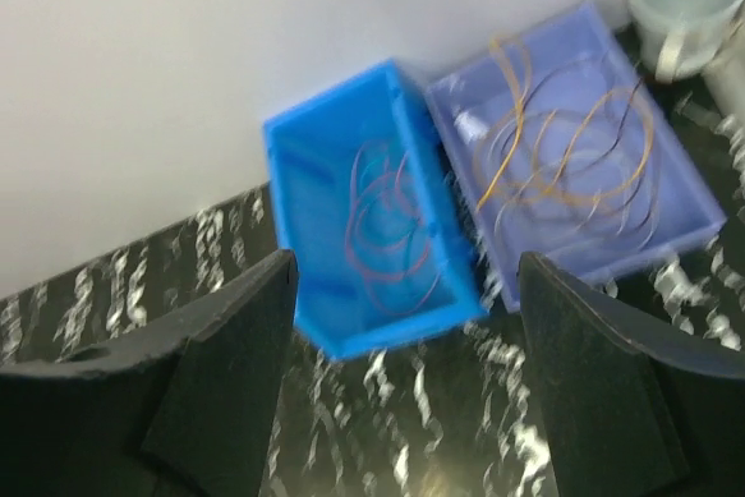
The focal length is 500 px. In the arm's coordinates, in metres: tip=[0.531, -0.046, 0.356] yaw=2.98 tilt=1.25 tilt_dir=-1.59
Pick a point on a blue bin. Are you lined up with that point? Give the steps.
Blue bin: at (360, 193)
Spot straight below the gripper: (566, 338)
Gap right in the image ≈ -0.204 m
Gap up in the image ≈ 0.165 m
Image right, in the arm's axes = (cos(yaw), sin(yaw)) = (cos(2.98), sin(2.98)) = (-0.987, 0.161)
Image up, in the arm's axes = (-sin(yaw), cos(yaw)) = (-0.161, -0.987)
Move = gap right × image right + gap up × image up = -0.204 × (-0.987, 0.161) + 0.165 × (-0.161, -0.987) = (0.175, -0.196) m
Goal = tip + move = (0.531, -0.046) + (0.175, -0.196) = (0.706, -0.242) m
Length of the move = √(0.175² + (-0.196)²) = 0.263 m
Lined up (within 0.02 m)? 0.263 ≥ 0.02, so no
